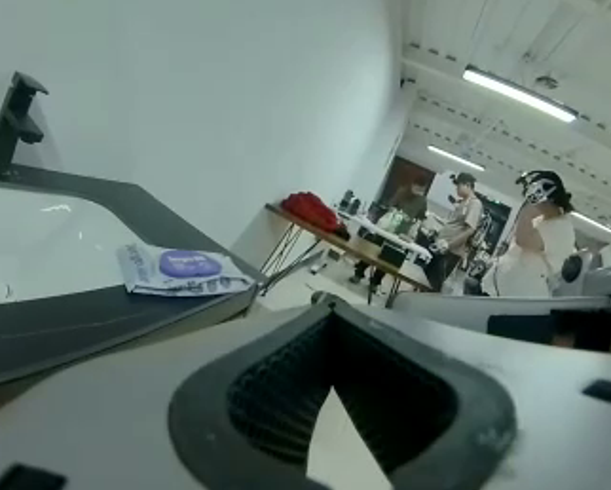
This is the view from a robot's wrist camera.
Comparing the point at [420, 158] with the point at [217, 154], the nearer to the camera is the point at [217, 154].
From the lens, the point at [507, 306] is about 10.9 cm away.
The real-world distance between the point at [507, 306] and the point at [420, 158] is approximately 480.6 cm.
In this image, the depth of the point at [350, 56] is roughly 163.5 cm.
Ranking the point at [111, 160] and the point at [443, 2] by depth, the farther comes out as the point at [443, 2].
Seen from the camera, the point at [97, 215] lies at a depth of 53.9 cm.
